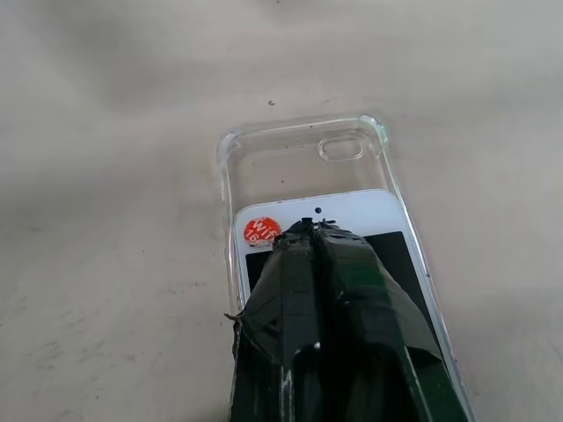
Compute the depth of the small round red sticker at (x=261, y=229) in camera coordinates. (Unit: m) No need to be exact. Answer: The depth is 0.10 m.
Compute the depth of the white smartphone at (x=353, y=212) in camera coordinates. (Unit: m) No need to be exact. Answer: The depth is 0.11 m.
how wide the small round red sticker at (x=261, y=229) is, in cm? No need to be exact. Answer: 1 cm, roughly.
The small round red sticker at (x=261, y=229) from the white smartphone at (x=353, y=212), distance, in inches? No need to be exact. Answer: I'd say 1 in.
